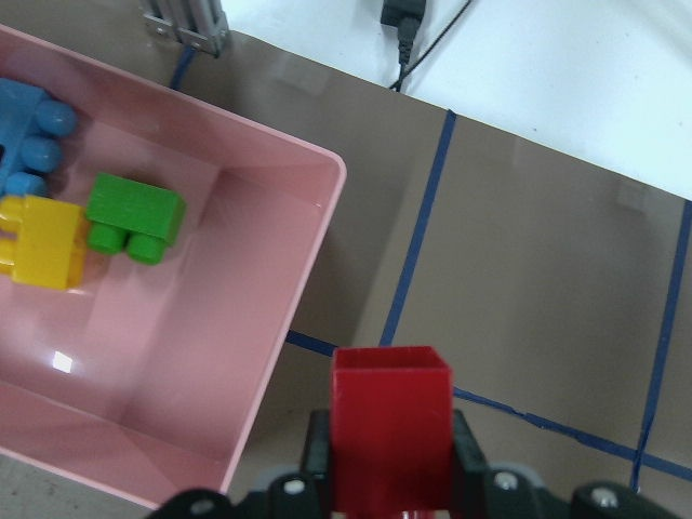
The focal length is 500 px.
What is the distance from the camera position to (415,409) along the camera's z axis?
13.4 centimetres

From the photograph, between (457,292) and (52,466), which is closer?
(52,466)

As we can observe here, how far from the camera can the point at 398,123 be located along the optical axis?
451mm

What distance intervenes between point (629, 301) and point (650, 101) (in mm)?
203

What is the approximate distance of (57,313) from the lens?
1.300 feet

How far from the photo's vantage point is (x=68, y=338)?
1.293ft

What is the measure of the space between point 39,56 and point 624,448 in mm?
544

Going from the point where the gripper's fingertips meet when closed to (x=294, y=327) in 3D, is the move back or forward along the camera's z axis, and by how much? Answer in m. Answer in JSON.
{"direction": "forward", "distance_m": 0.254}

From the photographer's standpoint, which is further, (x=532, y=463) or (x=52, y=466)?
(x=532, y=463)

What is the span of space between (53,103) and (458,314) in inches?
14.59

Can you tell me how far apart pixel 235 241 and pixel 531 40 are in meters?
0.345

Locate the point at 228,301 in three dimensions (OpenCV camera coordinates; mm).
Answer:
(-97, 34, 410)

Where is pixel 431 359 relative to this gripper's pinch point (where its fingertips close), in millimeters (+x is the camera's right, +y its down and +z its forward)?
(12, -29, -17)

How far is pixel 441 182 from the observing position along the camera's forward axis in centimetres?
44.6

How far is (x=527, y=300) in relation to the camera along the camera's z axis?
437mm

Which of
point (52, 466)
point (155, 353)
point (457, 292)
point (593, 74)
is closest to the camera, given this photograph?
point (52, 466)

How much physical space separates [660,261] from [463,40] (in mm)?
276

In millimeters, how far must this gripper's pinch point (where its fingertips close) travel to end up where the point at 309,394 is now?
255

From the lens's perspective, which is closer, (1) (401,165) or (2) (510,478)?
(2) (510,478)

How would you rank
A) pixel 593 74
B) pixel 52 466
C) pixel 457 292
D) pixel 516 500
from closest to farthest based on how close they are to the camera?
pixel 516 500, pixel 52 466, pixel 457 292, pixel 593 74

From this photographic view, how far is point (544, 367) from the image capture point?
42.9 cm

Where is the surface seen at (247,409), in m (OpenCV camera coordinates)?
(-0.080, 0.119, 0.398)

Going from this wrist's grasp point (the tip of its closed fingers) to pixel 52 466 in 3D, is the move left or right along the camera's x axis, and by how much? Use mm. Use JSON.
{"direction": "left", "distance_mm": 183}

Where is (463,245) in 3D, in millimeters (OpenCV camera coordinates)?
(100, -12, 439)

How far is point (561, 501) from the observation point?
0.114m

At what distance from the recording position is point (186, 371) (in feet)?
1.308

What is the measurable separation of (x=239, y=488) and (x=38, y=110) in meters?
0.334
